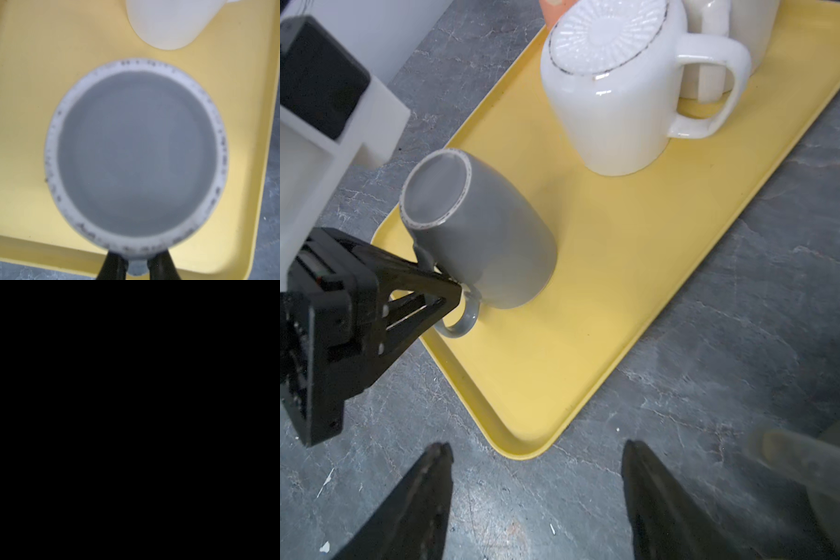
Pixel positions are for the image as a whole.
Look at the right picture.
### For alignment with the grey mug at <481, 232>, what lateral step should the arm take? No need to be exact.
About 3 centimetres left, I think.

### teleop check: sideways distance from claw to the yellow tray at <632, 271>? No need to be exact.
7 centimetres right.

### What advance is still needed to bring the fingertips level with the grey mug at <481, 232>? No need to be exact.
About 12 centimetres, forward only.

### On the wrist camera, does the arm need to shift up or down to be pointed dead at the grey mug at <481, 232>?
Head up to aim at the grey mug at <481, 232>.

